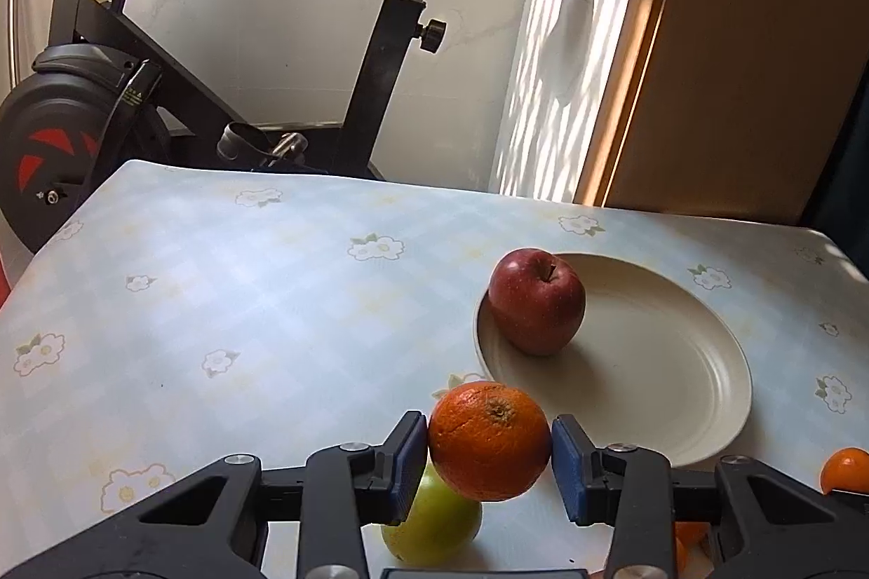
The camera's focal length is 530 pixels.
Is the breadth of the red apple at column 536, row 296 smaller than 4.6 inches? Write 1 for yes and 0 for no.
1
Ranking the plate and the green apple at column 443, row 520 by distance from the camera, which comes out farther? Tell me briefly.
I think the plate.
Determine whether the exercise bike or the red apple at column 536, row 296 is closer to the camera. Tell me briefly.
That would be the red apple.
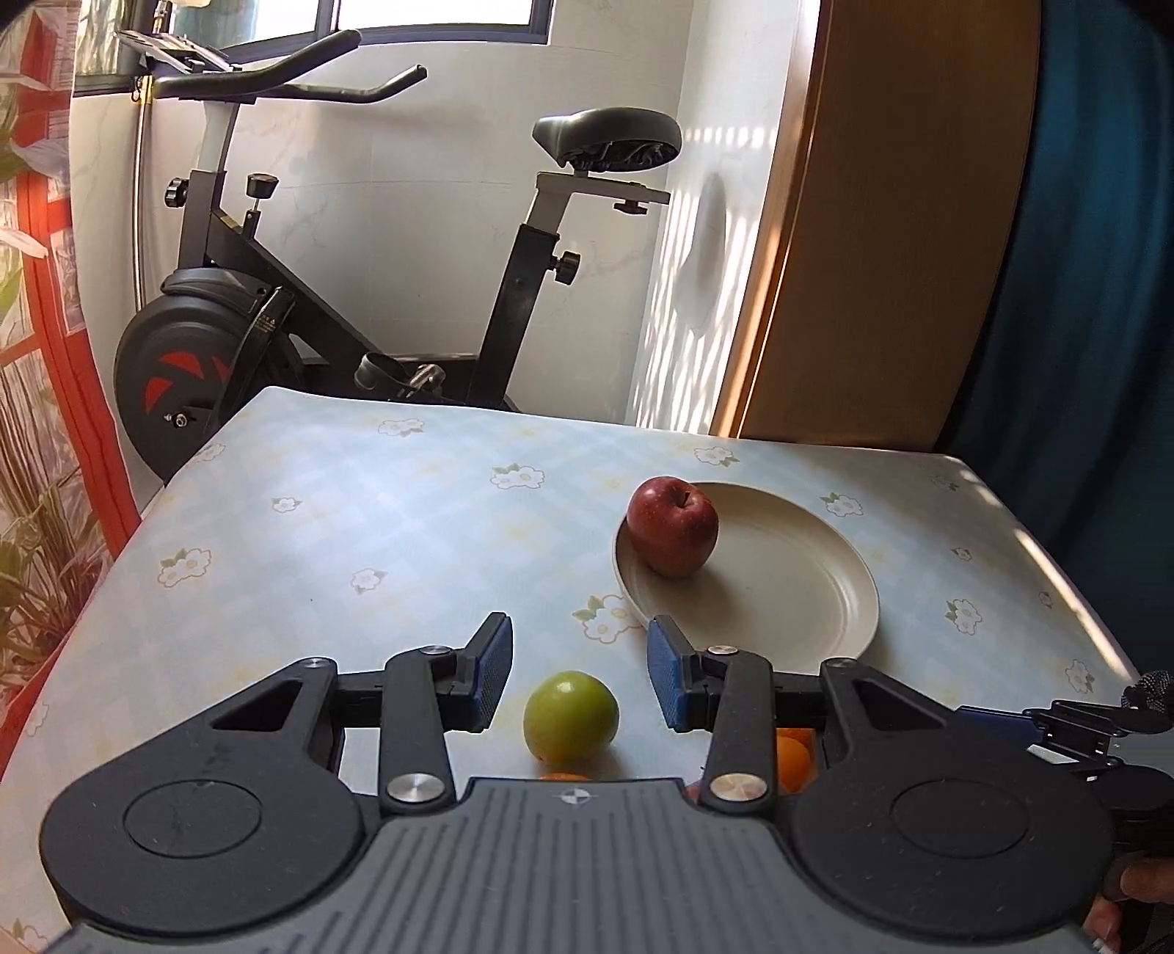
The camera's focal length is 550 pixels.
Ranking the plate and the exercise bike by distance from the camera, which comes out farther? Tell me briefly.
I think the exercise bike.
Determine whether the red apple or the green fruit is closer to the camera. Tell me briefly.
That would be the green fruit.
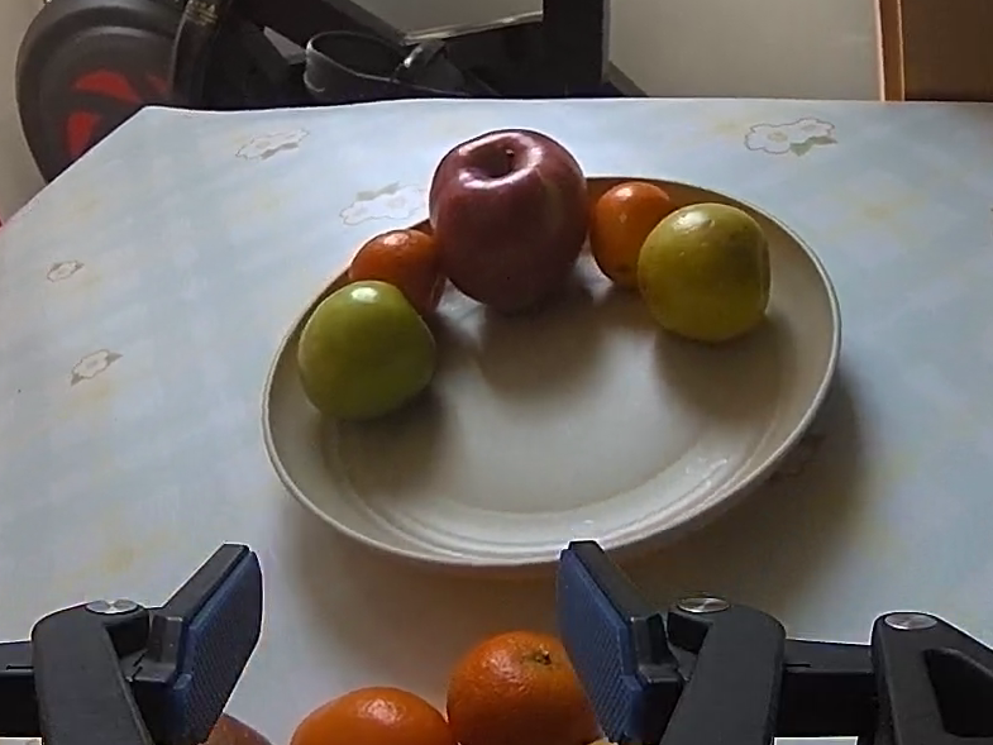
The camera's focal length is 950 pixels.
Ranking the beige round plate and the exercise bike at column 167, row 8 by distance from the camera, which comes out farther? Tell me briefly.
I think the exercise bike.
